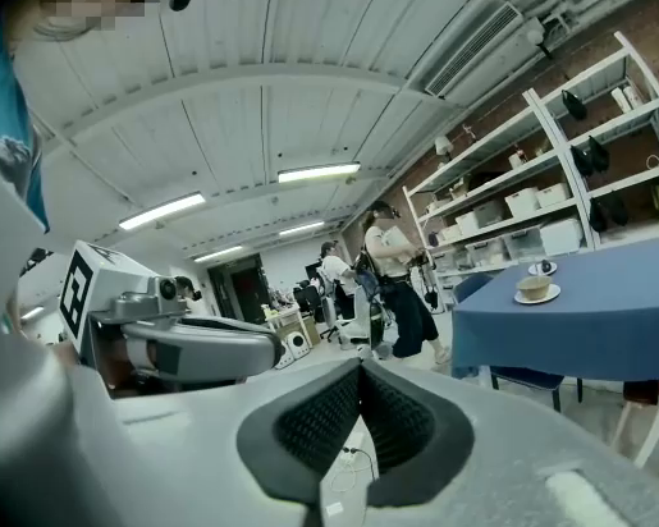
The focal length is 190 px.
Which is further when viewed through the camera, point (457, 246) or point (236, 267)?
point (236, 267)

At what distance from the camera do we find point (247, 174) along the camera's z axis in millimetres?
2623

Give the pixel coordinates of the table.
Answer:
[604,322]

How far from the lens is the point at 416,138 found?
2.689 m

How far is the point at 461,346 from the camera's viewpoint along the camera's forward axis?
0.590m

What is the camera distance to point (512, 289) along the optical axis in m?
0.532

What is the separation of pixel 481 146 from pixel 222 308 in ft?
21.881

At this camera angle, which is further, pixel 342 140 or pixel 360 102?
pixel 342 140

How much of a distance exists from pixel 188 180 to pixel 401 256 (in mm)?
2746

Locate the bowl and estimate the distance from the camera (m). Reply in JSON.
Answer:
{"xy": [534, 287], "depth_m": 0.401}

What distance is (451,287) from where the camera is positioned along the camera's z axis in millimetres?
2184

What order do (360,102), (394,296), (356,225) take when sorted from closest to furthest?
1. (394,296)
2. (360,102)
3. (356,225)

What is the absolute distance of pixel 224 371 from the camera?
10.2 centimetres

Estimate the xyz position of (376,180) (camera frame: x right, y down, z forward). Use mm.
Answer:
(1011, -1846, 4018)

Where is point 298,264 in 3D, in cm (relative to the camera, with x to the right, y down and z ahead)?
(-88.9, 1.6, 561.9)

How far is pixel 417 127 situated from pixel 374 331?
9.654ft

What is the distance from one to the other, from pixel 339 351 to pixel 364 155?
312.0 centimetres

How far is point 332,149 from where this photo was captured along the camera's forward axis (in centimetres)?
261.3

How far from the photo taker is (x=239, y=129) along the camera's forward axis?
5.829 feet
